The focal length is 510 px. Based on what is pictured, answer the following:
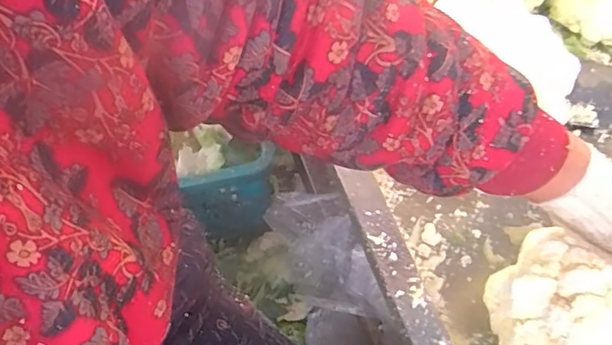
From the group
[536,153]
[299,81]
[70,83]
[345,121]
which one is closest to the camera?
[70,83]

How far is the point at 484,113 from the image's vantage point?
1.089 feet

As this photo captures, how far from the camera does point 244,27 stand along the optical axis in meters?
0.235

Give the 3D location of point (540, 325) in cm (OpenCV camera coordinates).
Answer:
(17.9, 11.9, 41.0)

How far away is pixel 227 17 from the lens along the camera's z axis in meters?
0.231

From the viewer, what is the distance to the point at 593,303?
385mm

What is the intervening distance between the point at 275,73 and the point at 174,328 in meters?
0.215

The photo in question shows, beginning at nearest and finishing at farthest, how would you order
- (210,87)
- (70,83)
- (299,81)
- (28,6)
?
(28,6)
(70,83)
(210,87)
(299,81)

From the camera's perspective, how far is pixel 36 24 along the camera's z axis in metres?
0.160

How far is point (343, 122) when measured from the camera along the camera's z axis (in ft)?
1.032

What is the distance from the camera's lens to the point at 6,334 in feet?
0.594

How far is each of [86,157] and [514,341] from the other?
0.357 m

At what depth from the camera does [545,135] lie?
1.202 ft

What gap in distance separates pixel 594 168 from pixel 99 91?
353 mm

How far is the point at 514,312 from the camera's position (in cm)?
42.6

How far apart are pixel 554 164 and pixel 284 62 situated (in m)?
0.216

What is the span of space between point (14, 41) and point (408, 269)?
36.9cm

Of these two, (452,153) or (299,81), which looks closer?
(299,81)

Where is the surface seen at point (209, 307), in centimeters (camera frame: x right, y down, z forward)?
(-7.6, 10.7, 39.1)

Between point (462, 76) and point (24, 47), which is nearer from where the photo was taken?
point (24, 47)

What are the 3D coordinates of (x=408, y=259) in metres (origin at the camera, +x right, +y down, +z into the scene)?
(0.089, 0.078, 0.462)

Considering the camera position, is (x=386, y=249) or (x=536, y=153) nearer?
(x=536, y=153)

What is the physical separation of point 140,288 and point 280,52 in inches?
5.19
